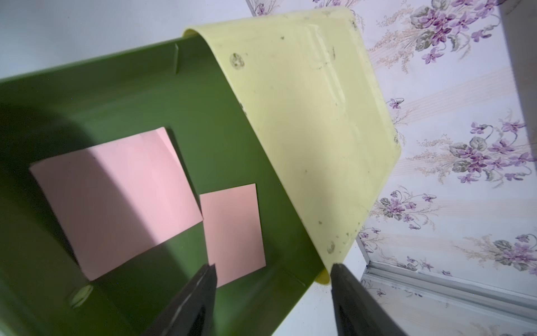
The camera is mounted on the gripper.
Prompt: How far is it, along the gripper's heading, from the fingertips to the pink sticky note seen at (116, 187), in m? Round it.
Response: 0.05

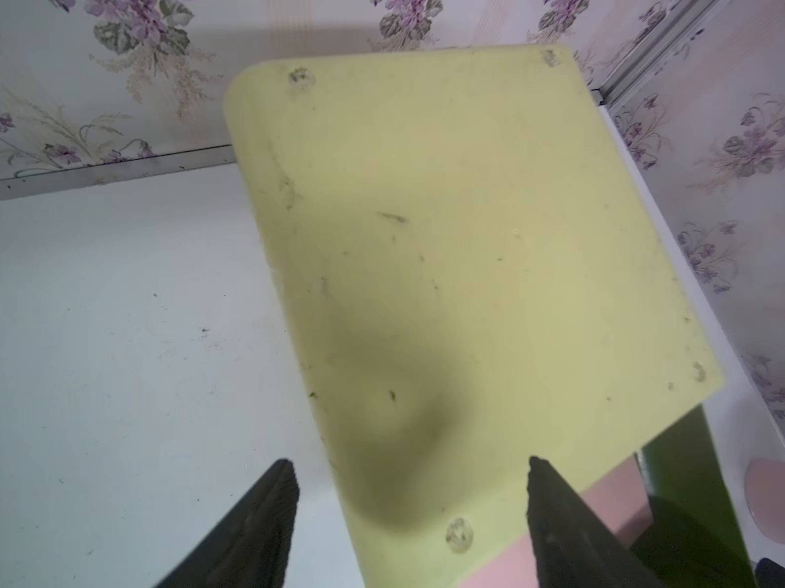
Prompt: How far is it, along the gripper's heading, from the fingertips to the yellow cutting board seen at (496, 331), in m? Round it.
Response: 0.05

